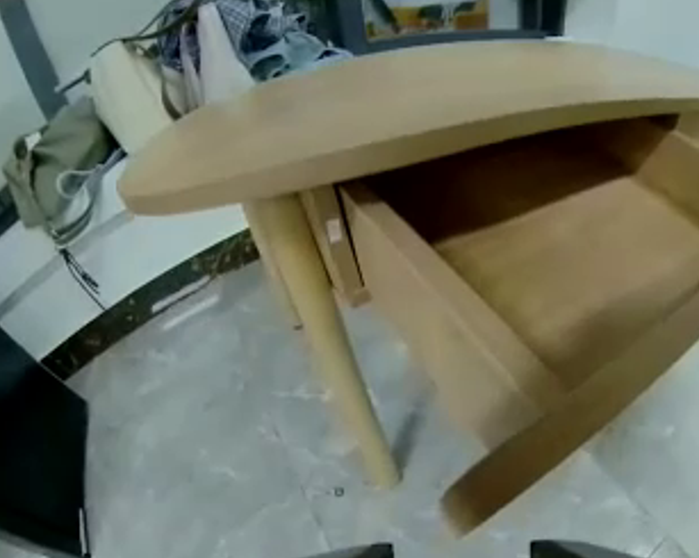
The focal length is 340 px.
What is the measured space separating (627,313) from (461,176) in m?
0.20

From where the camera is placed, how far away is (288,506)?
45.2 centimetres

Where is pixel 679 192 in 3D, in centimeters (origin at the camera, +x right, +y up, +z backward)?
(31.3, 11.0, -24.7)

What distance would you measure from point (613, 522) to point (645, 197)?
42.3 centimetres

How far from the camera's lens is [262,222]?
245 mm

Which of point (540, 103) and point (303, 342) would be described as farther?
point (303, 342)

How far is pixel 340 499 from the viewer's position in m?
0.44

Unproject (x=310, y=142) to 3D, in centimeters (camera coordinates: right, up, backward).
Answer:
(-2.2, 7.3, -19.0)

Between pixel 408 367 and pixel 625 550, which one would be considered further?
pixel 408 367

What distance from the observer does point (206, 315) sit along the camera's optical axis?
88.1 cm

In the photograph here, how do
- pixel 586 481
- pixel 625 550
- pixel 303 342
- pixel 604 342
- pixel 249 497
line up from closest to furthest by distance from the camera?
pixel 604 342 → pixel 625 550 → pixel 586 481 → pixel 249 497 → pixel 303 342

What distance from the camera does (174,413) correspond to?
66.4 centimetres

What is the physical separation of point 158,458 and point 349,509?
0.40 m

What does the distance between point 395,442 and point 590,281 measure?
0.39 metres

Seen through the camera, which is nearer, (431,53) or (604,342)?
(604,342)

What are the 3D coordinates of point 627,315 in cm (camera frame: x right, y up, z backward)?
(18.2, -1.6, -18.0)

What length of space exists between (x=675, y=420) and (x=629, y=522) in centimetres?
20.3

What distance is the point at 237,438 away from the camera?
1.878 feet

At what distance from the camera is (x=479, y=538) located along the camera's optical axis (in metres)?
0.34

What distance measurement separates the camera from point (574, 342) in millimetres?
176

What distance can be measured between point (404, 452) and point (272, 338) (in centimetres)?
39.2

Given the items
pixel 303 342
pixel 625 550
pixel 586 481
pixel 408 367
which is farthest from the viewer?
pixel 303 342

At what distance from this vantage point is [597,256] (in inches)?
8.81
